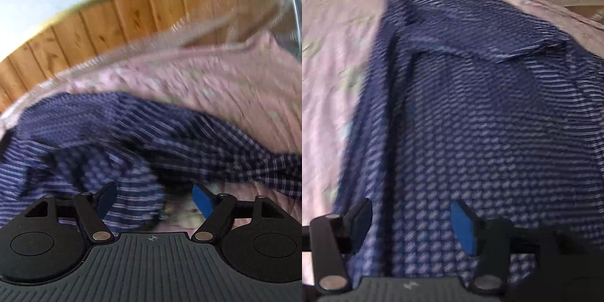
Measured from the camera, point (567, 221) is 27.1 centimetres away.
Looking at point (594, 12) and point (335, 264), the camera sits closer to point (335, 264).
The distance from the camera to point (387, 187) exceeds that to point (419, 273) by 3.8 centimetres.
